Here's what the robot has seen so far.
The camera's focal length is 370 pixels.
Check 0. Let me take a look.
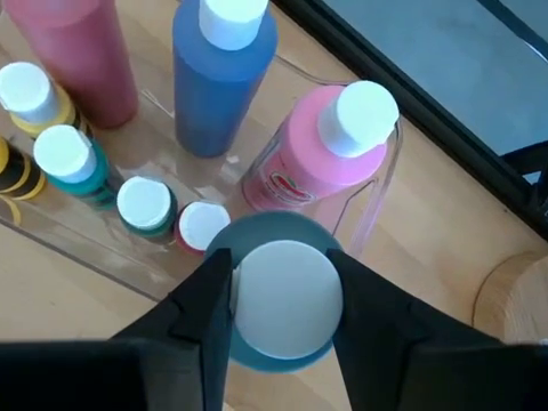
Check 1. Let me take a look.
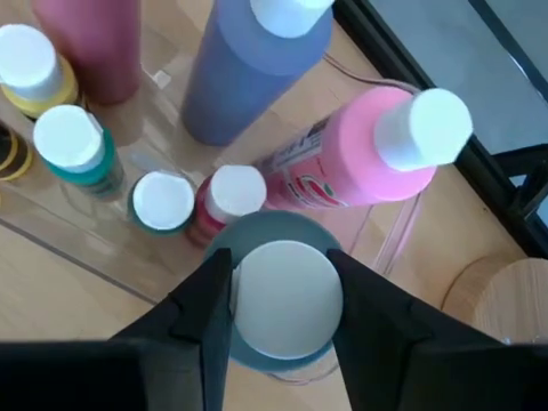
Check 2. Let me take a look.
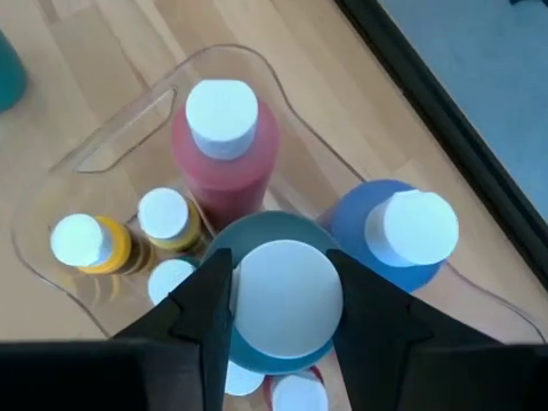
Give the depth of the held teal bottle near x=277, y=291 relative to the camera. Maybe 8.7 cm.
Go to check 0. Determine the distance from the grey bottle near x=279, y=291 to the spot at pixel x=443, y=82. Just about 155.0 cm.
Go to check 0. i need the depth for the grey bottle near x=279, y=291 Estimated at 9.1 cm.
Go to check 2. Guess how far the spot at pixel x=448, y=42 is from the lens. Roughly 134.4 cm from the viewpoint.
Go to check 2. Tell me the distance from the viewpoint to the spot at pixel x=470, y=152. The spot at pixel x=470, y=152 sits about 30.9 cm away.
